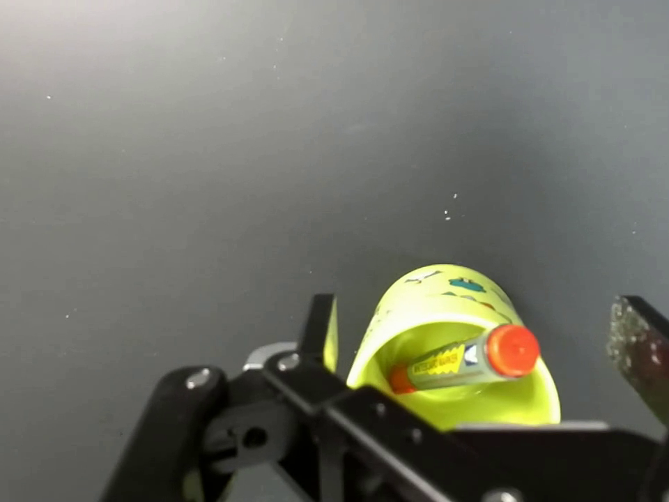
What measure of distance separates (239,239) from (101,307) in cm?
10.2

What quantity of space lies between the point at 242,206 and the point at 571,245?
187mm

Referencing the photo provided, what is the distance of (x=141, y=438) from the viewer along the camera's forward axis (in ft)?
0.308

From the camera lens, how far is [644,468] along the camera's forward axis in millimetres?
81

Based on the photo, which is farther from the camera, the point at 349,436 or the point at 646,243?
the point at 646,243

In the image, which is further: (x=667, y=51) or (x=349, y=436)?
(x=667, y=51)

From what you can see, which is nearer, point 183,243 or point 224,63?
point 224,63

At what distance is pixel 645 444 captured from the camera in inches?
3.43

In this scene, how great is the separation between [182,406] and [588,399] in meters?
0.264

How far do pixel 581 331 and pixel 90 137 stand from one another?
304 mm

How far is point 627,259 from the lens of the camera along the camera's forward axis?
10.50 inches

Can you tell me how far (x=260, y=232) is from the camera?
303 millimetres

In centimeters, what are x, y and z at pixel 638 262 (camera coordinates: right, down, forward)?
(16.6, 0.6, 26.6)

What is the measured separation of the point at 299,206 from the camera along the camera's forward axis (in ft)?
0.970

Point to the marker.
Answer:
(458, 360)

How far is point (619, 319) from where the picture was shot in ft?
0.483

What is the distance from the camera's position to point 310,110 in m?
0.284

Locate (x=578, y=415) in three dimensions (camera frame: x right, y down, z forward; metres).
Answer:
(0.144, 0.098, 0.291)
